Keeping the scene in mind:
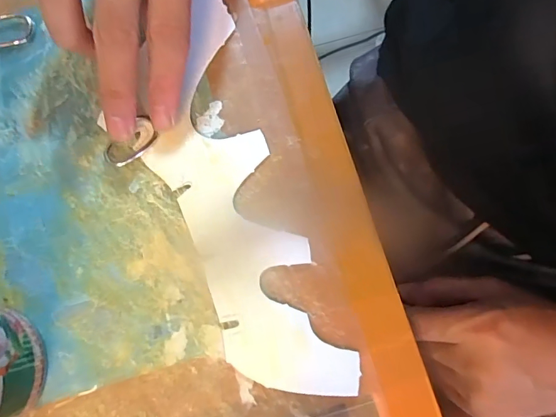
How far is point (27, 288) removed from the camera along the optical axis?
218mm

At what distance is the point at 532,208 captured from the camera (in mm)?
341

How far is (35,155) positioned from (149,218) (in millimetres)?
74

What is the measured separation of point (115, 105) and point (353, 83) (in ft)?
0.986

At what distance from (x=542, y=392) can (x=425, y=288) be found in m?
0.088

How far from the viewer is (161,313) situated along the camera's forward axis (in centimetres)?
21.9

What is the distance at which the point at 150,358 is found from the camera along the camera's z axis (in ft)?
0.702

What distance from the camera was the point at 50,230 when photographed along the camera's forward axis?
0.223 m

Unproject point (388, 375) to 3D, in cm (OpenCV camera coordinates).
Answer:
(5.5, 8.3, 21.9)

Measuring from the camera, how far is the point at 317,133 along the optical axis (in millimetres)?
242

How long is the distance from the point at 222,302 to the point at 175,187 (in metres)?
0.066

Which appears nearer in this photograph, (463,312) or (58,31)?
(58,31)

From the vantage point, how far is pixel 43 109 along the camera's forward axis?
0.234 metres

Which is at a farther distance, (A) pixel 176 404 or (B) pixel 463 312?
(B) pixel 463 312

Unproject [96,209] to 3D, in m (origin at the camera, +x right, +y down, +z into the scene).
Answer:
(-0.097, 0.000, 0.225)

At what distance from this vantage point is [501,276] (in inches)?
14.60

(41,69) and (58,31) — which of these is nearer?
(58,31)

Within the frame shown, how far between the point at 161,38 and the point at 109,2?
0.086 ft

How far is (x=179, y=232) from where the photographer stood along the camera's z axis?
22.3cm

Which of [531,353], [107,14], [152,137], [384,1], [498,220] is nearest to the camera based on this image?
[107,14]

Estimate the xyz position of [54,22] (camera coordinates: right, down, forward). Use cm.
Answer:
(-10.2, -8.5, 19.0)

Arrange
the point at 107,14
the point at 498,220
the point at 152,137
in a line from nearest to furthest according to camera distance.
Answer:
the point at 107,14 < the point at 152,137 < the point at 498,220

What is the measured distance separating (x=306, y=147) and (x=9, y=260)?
17.0 centimetres
